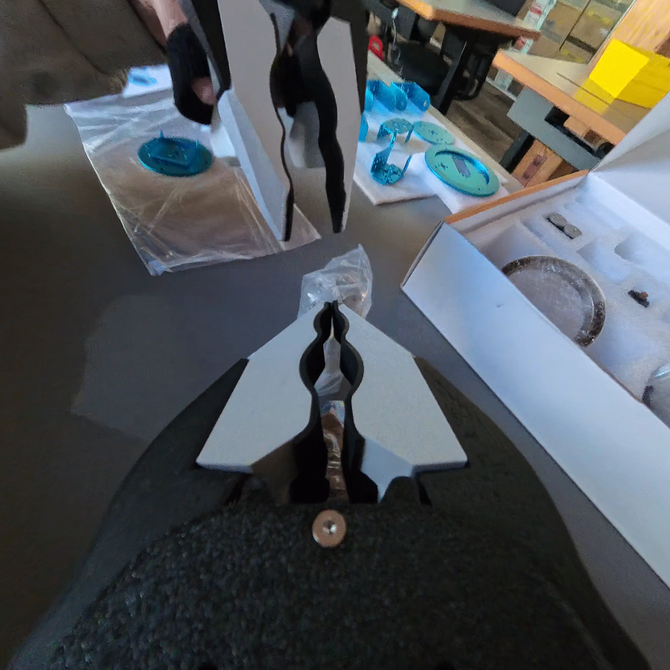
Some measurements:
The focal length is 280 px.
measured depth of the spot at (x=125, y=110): 14 in.
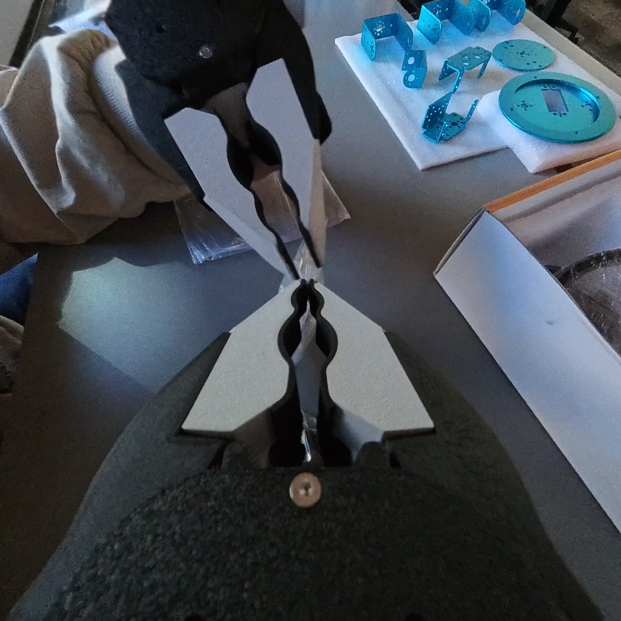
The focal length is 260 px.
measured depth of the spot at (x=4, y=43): 75 in.
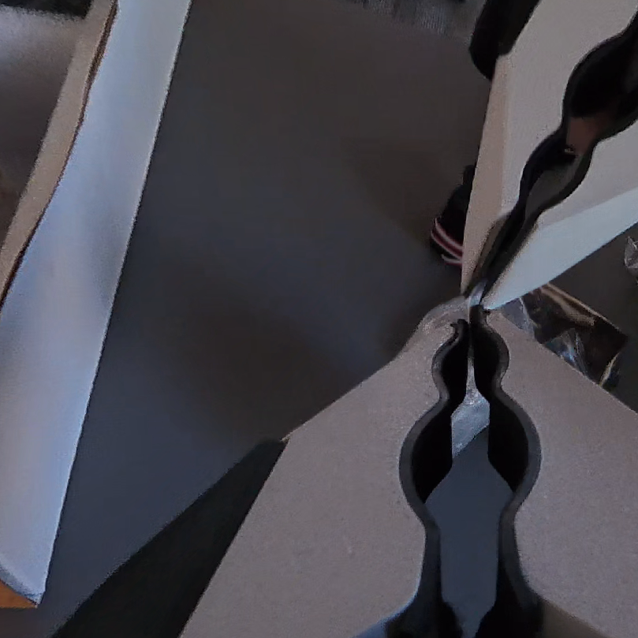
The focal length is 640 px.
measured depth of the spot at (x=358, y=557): 3 in.
